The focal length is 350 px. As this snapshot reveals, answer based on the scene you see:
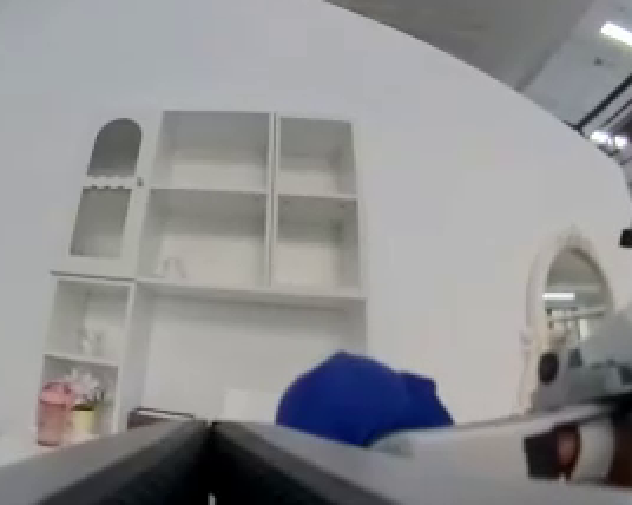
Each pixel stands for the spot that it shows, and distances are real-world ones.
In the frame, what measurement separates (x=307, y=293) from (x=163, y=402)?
62.8cm

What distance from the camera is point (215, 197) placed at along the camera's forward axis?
114.5cm

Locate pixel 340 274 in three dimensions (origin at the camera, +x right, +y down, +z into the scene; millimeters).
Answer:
(91, 81, 1328)

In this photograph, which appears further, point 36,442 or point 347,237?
point 347,237

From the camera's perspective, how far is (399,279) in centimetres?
140.2

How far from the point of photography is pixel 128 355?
0.920 m

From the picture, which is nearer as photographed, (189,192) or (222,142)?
(189,192)

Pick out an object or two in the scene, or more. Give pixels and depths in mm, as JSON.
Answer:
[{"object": "blue cloth", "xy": [366, 402], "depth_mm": 153}]

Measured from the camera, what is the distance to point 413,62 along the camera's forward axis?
5.843ft

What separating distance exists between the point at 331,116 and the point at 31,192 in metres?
1.296

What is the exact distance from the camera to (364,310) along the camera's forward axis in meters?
1.104

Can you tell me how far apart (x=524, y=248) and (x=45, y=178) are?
213.2 centimetres

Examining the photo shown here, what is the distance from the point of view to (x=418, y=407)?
15.9 centimetres

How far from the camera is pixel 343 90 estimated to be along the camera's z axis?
1623mm

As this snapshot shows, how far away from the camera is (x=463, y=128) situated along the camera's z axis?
5.566 feet

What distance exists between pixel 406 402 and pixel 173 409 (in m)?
1.163

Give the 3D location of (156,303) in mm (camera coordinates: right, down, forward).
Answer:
(-565, 190, 1182)
